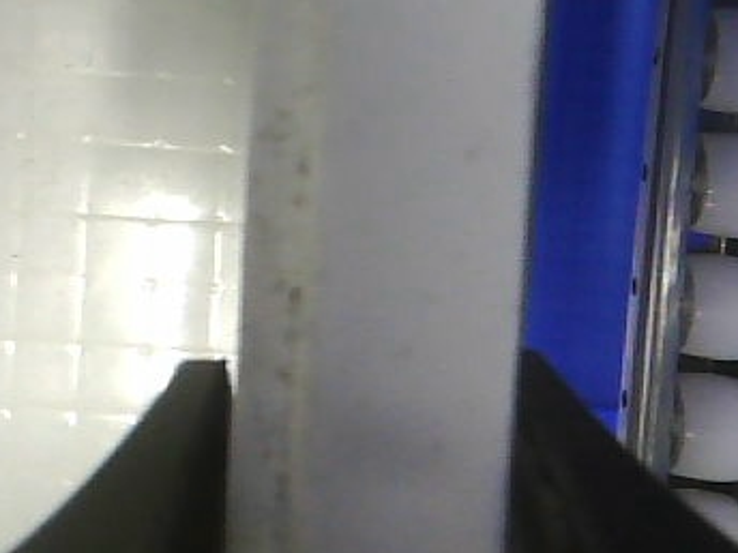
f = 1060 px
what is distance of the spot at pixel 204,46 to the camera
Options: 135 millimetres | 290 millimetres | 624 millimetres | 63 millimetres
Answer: 290 millimetres
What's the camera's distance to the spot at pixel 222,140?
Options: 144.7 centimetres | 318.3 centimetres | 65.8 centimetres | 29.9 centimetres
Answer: 29.9 centimetres
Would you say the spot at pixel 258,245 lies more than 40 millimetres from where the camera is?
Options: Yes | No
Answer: Yes
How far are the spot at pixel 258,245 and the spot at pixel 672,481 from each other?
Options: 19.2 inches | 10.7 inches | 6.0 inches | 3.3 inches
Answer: 10.7 inches
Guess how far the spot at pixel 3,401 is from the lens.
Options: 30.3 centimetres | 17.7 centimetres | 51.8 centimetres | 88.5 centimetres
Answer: 30.3 centimetres
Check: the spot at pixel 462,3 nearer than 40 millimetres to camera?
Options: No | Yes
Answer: No
